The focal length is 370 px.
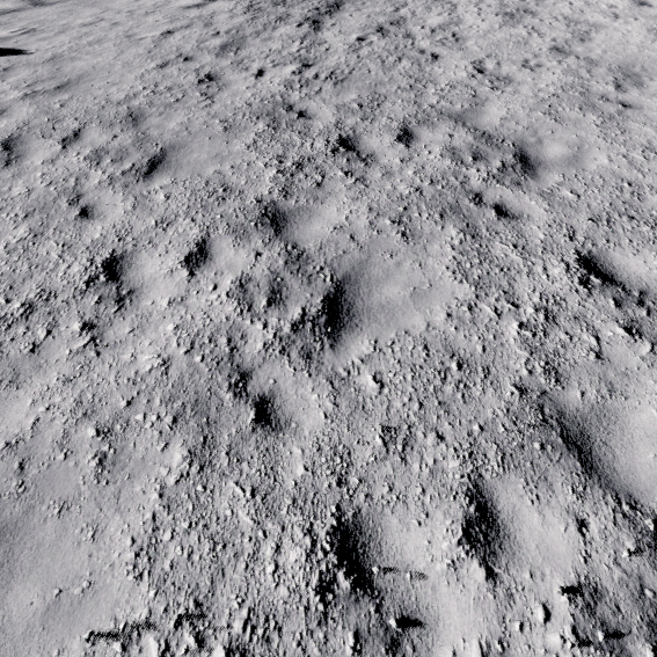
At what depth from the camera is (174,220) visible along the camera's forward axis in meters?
5.03

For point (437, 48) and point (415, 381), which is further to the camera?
point (437, 48)

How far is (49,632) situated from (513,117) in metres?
8.77

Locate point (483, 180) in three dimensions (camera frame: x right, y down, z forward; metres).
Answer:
(2.30, -2.21, 5.48)

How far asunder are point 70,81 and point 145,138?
135 inches

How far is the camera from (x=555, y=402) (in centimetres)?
353

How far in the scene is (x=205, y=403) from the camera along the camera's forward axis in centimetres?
356

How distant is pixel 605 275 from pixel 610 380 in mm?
1435

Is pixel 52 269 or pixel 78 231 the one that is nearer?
pixel 52 269

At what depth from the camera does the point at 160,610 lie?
2714 mm

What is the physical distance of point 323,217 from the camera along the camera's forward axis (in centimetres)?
504

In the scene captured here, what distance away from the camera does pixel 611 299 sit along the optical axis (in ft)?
13.7

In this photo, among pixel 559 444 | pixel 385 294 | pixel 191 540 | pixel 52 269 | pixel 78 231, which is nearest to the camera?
pixel 191 540

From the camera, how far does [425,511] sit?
120 inches

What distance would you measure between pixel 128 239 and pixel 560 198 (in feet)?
19.4

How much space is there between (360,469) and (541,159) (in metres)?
5.50

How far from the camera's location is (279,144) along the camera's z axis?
20.3 ft

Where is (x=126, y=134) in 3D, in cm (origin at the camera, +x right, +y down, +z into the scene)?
(-357, -343, 638)

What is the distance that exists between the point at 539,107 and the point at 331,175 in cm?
429

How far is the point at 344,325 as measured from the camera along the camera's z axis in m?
4.03

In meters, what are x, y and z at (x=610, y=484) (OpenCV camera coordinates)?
(2.31, 1.28, 3.13)

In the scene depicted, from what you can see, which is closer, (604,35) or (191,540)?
(191,540)

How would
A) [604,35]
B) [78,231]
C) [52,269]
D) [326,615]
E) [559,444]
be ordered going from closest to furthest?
[326,615]
[559,444]
[52,269]
[78,231]
[604,35]
